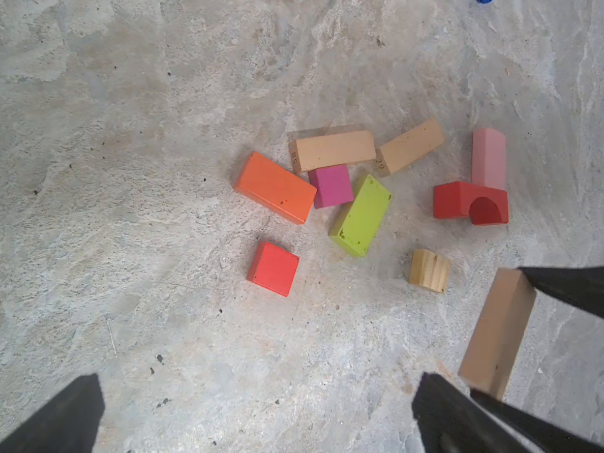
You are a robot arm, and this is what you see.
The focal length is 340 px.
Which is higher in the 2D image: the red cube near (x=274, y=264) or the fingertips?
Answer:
the red cube near (x=274, y=264)
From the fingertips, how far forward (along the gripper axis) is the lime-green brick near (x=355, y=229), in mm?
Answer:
~177mm
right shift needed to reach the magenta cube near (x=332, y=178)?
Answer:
yes
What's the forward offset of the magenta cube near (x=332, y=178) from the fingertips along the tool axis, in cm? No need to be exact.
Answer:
~19cm
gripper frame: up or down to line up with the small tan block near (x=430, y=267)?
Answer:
down
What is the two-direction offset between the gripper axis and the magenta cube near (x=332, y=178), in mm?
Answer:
right by 64mm, then down by 24mm
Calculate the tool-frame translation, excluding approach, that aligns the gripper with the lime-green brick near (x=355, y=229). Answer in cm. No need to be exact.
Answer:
right by 8cm, then down by 6cm
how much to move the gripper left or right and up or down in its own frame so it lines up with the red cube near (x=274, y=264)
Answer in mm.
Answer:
right by 14mm, then down by 67mm
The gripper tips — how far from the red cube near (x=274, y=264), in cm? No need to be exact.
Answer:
~16cm
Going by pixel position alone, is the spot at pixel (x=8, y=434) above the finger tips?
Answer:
no
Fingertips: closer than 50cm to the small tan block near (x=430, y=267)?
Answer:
yes
